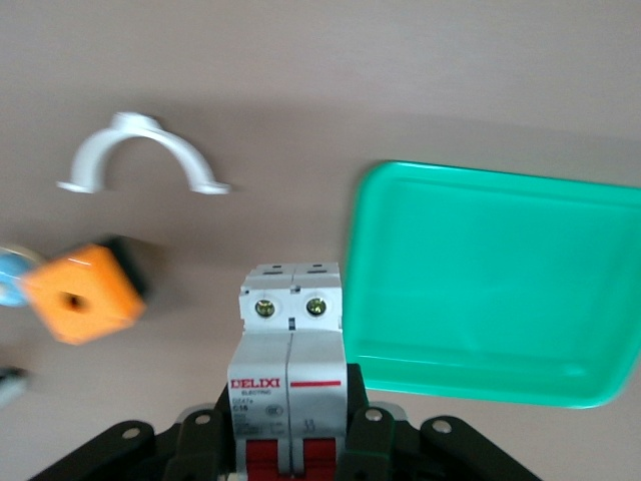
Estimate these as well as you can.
how much farther the green tray located at (491, 291) is than pixel (276, 423) (cm)	31.1
estimated 3D distance, the circuit breaker located at (290, 366) to the green tray located at (491, 291) (cm)	36.8
closer one (pixel (36, 438), the circuit breaker located at (290, 366))	circuit breaker located at (290, 366)
pixel (463, 201) camera depth (cm)	39.1
